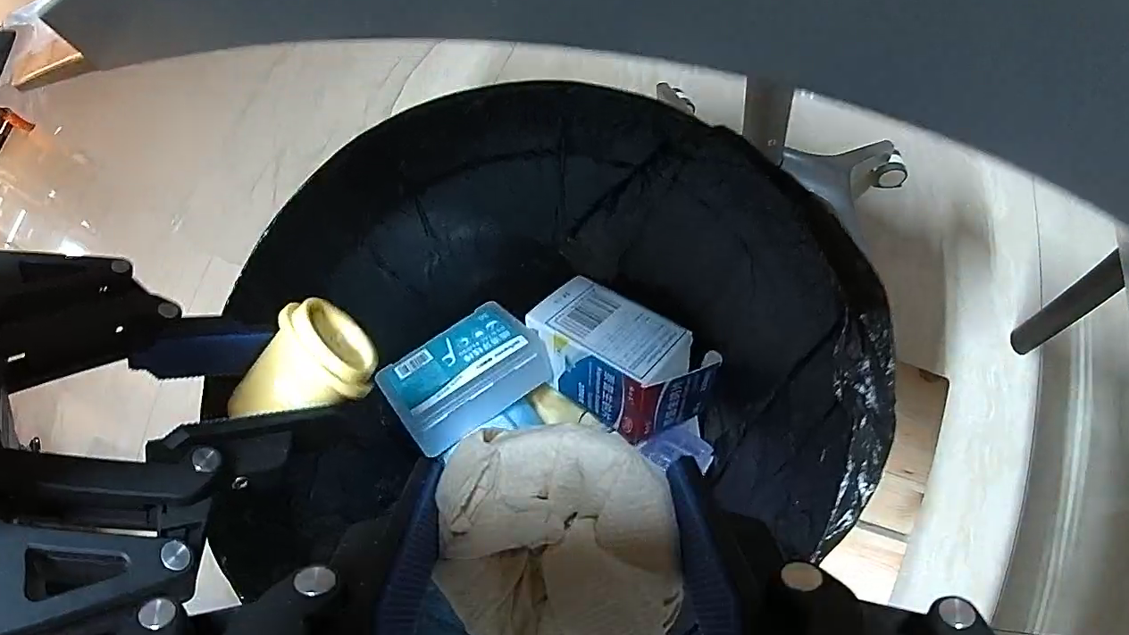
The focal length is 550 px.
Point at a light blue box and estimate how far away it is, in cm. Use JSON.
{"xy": [461, 377], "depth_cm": 26.7}
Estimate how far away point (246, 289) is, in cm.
19.7
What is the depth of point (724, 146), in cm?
16.8
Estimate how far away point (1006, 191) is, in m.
0.78
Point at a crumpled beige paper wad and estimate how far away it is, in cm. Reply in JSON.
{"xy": [559, 538], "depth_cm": 10.2}
